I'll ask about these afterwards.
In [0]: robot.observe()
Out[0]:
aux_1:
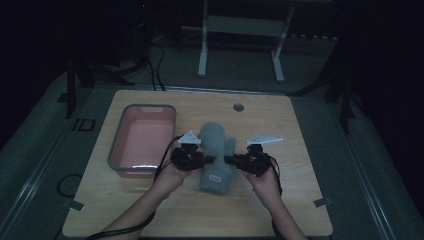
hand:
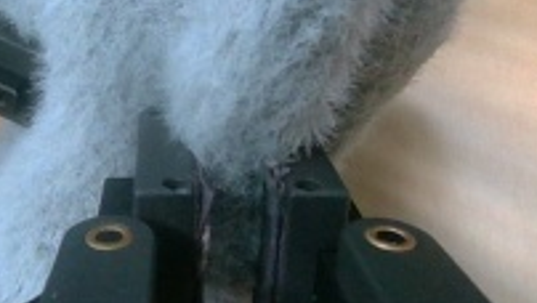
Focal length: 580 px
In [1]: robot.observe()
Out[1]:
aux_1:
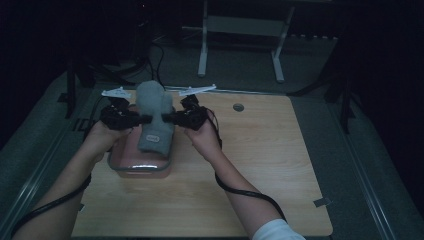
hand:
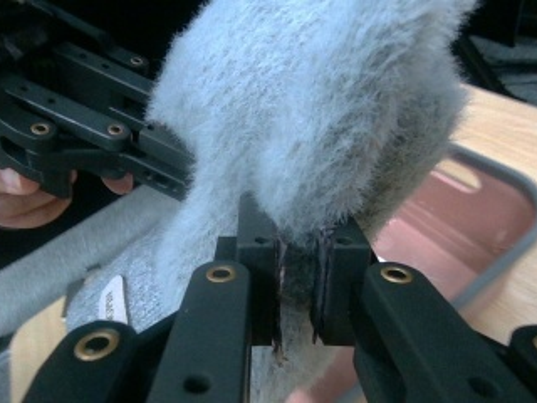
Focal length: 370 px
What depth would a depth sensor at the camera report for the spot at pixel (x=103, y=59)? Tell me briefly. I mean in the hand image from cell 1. 16.1 cm or so.
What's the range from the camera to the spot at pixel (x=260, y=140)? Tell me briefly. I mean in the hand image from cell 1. 10.9 cm, roughly.
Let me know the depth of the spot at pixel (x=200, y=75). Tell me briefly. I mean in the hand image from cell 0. About 9.1 cm.
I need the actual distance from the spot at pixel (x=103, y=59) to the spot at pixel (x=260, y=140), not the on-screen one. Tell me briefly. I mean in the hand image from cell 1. approx 10.1 cm
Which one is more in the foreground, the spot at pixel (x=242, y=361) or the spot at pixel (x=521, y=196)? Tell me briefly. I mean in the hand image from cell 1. The spot at pixel (x=242, y=361) is nearer.
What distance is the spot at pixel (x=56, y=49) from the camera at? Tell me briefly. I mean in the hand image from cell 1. I'd say 15.4 cm.
